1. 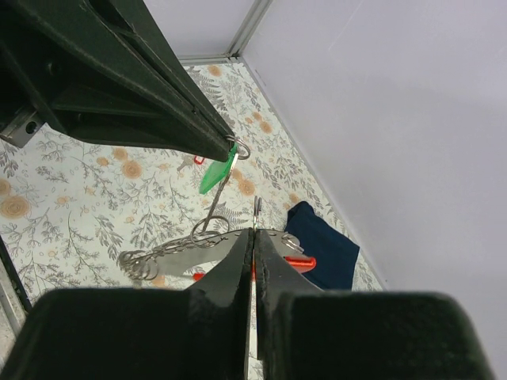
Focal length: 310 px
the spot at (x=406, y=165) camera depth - 28.4 inches.
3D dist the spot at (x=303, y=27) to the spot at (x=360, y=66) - 7.5 inches.
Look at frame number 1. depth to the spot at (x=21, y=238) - 19.0 inches.
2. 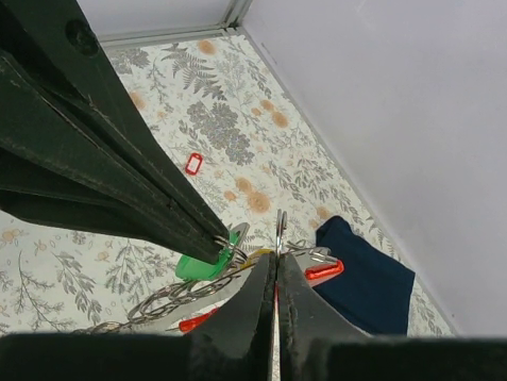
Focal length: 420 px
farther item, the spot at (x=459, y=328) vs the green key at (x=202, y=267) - The spot at (x=459, y=328).
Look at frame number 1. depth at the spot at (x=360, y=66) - 28.5 inches.
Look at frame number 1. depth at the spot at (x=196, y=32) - 32.5 inches.
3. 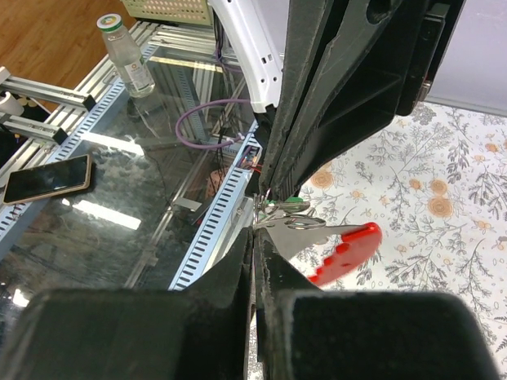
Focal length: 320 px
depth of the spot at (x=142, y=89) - 28.2 inches.
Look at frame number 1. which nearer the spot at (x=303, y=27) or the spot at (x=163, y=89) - The spot at (x=163, y=89).
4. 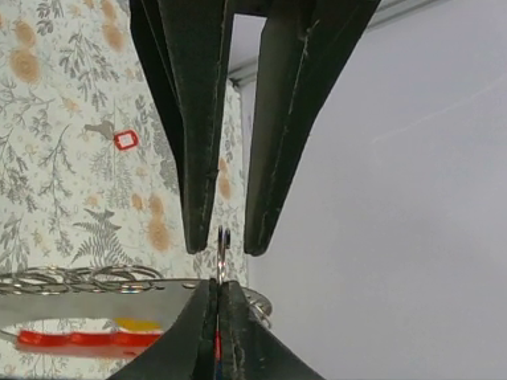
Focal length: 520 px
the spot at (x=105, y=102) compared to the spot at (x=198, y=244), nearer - The spot at (x=198, y=244).
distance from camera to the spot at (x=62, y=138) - 22.8 inches.
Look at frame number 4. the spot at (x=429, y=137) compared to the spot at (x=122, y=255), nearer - The spot at (x=122, y=255).
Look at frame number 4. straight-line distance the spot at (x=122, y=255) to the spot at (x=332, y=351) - 14.2 inches.
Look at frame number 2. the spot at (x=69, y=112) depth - 4.6 inches.
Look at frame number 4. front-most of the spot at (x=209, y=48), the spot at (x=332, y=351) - The spot at (x=209, y=48).
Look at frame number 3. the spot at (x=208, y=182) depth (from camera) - 23.5 inches.
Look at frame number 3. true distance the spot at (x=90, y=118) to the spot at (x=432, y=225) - 28.5 inches.
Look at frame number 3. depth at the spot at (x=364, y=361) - 1.2 inches.
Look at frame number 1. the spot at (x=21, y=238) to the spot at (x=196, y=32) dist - 25.3 inches.
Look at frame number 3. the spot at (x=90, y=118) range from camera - 28.4 inches.
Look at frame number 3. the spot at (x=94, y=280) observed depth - 20.4 inches.
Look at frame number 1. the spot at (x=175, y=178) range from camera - 26.2 inches.
